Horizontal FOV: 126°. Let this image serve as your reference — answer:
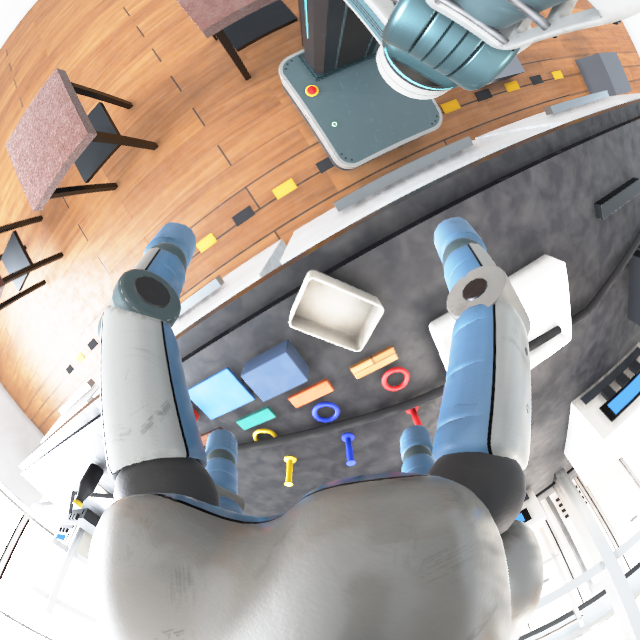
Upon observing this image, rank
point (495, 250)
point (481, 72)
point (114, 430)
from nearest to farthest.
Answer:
point (114, 430), point (481, 72), point (495, 250)

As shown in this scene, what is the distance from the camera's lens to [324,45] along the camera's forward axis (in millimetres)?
536

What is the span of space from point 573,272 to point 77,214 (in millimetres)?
2073

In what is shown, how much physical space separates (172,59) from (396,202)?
1373 millimetres

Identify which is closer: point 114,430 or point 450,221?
point 114,430

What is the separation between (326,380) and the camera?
0.545 metres

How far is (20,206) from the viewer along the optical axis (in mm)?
1045

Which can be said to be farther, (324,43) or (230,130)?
(230,130)

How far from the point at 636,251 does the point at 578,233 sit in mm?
281

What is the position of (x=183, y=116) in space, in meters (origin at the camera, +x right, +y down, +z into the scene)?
(-0.621, -0.925, 0.988)

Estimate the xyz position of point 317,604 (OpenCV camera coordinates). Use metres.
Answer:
(0.000, 0.028, 0.019)

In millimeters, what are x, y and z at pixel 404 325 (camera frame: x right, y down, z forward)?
(152, 10, 508)

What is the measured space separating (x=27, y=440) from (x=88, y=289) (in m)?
2.280

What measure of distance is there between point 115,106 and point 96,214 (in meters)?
0.585

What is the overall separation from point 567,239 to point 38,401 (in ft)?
11.687

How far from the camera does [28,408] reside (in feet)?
5.890

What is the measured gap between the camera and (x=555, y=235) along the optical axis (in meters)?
0.431

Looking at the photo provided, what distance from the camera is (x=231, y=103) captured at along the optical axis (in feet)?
3.224

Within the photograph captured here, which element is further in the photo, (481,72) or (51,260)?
(51,260)

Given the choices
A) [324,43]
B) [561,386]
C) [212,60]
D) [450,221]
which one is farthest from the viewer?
[212,60]

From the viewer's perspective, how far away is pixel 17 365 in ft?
5.140

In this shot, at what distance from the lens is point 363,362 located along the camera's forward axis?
0.528 metres

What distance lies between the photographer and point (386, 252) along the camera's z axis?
1.479ft
